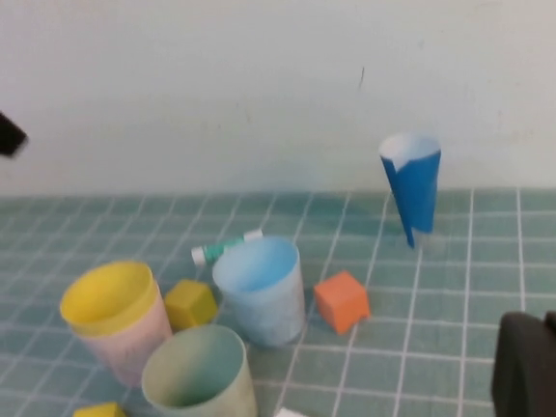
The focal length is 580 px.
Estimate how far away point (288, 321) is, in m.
0.504
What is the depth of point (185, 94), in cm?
66.1
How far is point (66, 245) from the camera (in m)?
0.727
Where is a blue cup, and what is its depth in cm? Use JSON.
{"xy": [410, 155], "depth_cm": 53.3}
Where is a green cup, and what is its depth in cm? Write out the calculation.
Pixel: (196, 375)
Edge pixels: (144, 371), (249, 371)
Size in pixels = 249 - 144 = 105 px
Real size ≈ 7.7 cm
Depth = focal length × real size / size in pixels = 580 × 7.7 / 105 = 42.5 cm
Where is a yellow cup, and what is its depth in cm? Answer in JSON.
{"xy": [114, 293], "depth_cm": 50.8}
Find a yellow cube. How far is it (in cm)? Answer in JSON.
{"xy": [189, 301], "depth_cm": 54.1}
